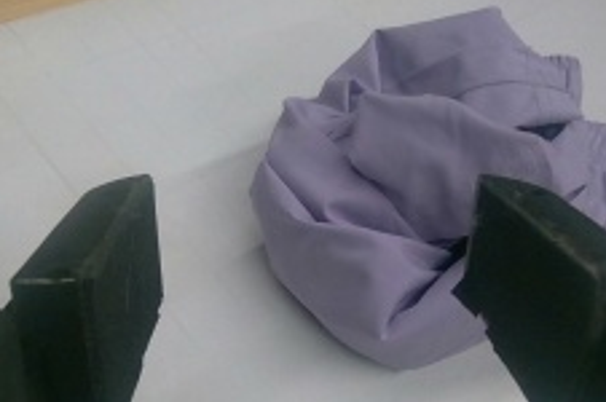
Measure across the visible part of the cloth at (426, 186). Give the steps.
Physical span: about 17.6 cm
Edges: (291, 293), (580, 66)
Span in the image = sqrt((580 - 291)^2 + (293 - 66)^2) = 367 px
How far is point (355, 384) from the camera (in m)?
0.262
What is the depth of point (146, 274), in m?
0.101
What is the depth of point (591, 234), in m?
0.087
